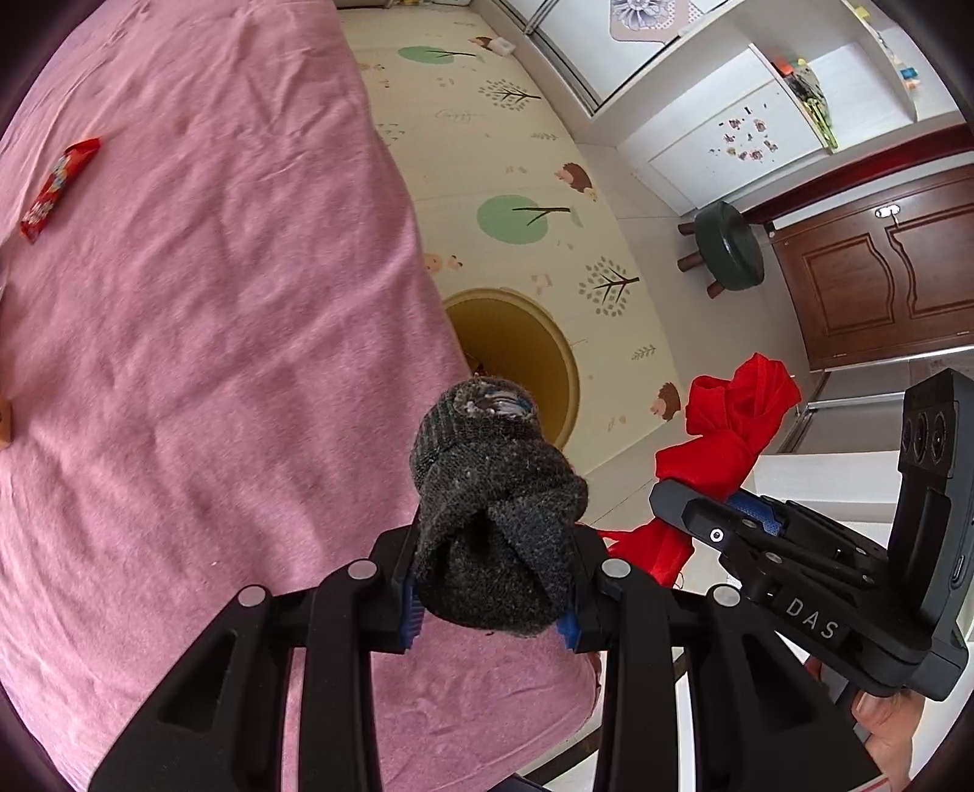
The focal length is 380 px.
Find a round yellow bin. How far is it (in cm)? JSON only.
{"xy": [518, 354], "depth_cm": 68.2}
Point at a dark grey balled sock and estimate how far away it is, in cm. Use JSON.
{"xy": [494, 518], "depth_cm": 8.0}
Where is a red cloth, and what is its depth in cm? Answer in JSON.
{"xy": [731, 427], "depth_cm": 15.0}
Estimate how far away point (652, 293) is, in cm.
110.3
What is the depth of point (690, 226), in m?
1.193
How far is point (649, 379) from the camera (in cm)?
103.0
